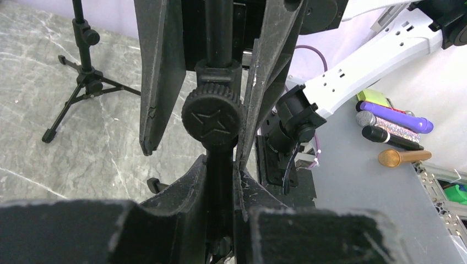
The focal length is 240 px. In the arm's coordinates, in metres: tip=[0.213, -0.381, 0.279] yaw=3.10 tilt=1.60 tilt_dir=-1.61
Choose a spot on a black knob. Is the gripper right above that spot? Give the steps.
Black knob: at (212, 118)
Spot straight below the gripper: (223, 161)
Error right in the image: about -0.020 m
Error up in the image: about -0.019 m, after correcting for the viewing angle (in raw pixels, the point is above the landing spot)
Image right, in the arm's axes = (cos(yaw), sin(yaw)) = (cos(3.10), sin(3.10)) = (-0.999, 0.042)
Image up, in the arm's axes = (-sin(yaw), cos(yaw)) = (-0.042, -0.999)
Move = error right * image right + error up * image up = -0.020 * (-0.999, 0.042) + (-0.019) * (-0.042, -0.999) = (0.021, 0.018) m
Target = tip + move = (0.213, -0.381) + (0.021, 0.018) = (0.234, -0.363) m
Length of the move = sqrt(0.021^2 + 0.018^2) = 0.028 m
Lined up (within 0.02 m)? 0.028 >= 0.02, so no
